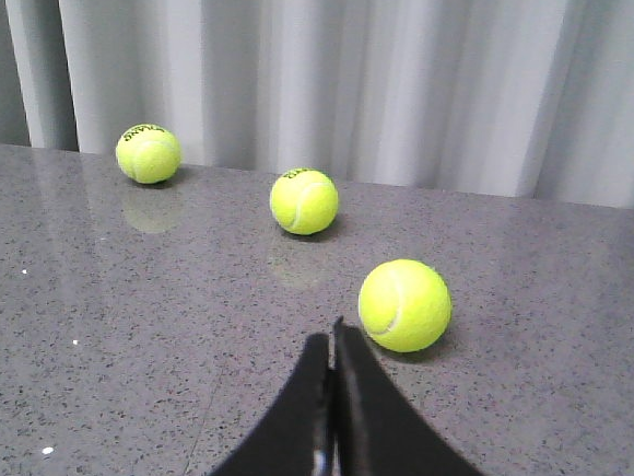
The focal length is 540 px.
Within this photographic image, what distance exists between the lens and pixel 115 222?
1.775 ft

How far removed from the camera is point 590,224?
0.62 m

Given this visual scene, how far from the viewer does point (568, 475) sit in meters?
0.32

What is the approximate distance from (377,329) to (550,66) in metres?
0.40

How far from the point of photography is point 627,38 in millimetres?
591

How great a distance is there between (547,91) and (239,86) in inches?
14.21

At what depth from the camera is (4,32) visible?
2.169 ft

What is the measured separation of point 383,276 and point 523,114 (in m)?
0.36

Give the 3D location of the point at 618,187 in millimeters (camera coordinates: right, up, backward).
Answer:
(373, 62, -665)

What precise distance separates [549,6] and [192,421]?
0.54 m

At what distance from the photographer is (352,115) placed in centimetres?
66.5

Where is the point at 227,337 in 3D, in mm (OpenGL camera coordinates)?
(-66, -74, -403)

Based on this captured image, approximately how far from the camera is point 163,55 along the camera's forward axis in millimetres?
642

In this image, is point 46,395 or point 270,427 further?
point 46,395

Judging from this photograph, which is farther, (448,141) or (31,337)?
(448,141)

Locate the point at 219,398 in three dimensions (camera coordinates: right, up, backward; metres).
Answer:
(-0.063, -0.103, -0.351)

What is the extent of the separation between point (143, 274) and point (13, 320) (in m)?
0.10

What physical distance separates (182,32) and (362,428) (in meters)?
0.62

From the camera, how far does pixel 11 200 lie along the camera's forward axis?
56.7cm

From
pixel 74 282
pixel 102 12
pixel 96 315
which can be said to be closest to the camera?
pixel 96 315

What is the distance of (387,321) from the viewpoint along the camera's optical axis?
0.37 meters

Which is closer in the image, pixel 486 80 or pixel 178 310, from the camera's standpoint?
pixel 178 310

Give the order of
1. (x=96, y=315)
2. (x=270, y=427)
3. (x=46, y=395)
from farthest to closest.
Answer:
1. (x=96, y=315)
2. (x=46, y=395)
3. (x=270, y=427)
